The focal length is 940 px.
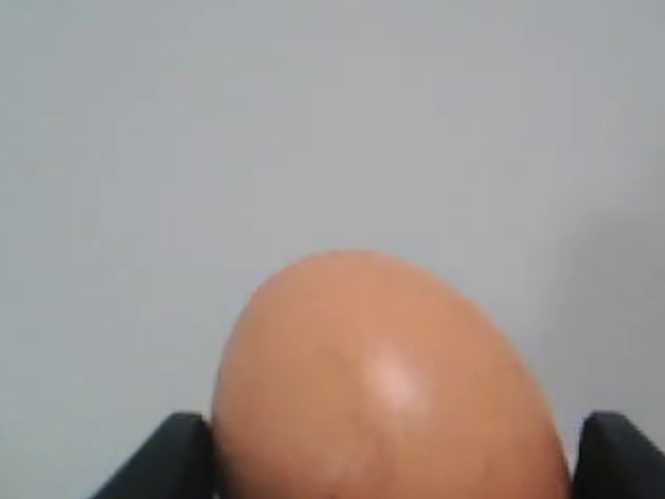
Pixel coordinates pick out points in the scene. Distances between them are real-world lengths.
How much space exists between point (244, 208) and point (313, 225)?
2.7cm

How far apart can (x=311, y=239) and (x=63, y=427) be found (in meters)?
0.128

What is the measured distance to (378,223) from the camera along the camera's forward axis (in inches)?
12.73

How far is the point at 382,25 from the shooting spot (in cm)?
31.8

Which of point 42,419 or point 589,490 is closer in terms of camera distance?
point 589,490

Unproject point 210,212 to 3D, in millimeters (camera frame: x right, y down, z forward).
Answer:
(-44, -14, 345)

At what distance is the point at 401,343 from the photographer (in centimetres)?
10.4

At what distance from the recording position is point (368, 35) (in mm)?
320

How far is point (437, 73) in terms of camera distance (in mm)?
313

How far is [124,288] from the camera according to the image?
0.360 metres

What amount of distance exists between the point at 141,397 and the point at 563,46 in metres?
0.200

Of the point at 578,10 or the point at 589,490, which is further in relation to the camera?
the point at 578,10

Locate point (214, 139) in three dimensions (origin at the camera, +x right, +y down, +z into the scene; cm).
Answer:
(-4.2, -4.0, 34.3)

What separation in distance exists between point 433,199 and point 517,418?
8.45 inches

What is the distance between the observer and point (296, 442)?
10.2 centimetres

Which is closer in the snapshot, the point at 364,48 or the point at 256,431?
the point at 256,431

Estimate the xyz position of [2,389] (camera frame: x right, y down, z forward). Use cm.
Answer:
(-12.9, 5.5, 38.4)

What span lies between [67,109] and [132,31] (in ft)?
0.131

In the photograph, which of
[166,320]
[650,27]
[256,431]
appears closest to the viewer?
[256,431]

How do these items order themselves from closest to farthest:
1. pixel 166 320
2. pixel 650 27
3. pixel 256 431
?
pixel 256 431, pixel 650 27, pixel 166 320

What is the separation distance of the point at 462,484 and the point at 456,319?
0.82 inches

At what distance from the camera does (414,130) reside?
0.317 metres

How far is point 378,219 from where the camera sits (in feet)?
1.061
